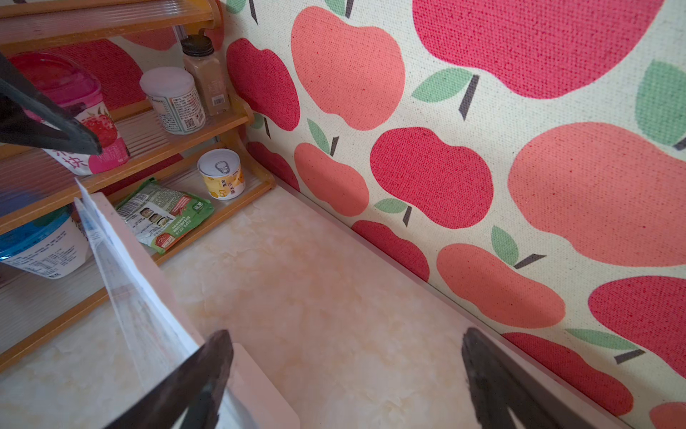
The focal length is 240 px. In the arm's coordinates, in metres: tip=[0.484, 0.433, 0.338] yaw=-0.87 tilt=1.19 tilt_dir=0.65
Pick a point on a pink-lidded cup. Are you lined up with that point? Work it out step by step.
Pink-lidded cup: at (68, 84)
Spot straight below the gripper: (314, 408)
Offset right in the picture ≈ -0.300 m
Offset up in the picture ≈ 0.236 m
Picture right, in the arm's axes = (cos(yaw), sin(yaw)) = (cos(-0.87), sin(-0.87)) = (0.645, -0.764)
Picture up, in the arm's axes = (-sin(yaw), cos(yaw)) = (0.764, 0.645)
Move = offset right × picture right + offset up × picture up = -0.300 × (0.645, -0.764) + 0.236 × (0.764, 0.645) = (-0.013, 0.381) m
New position = tip + move = (0.484, 0.433) + (-0.013, 0.381) = (0.471, 0.814) m
Length of the move = √((-0.013)² + 0.381²) = 0.381 m
Lined up (within 0.02 m)? 0.381 ≥ 0.02, so no
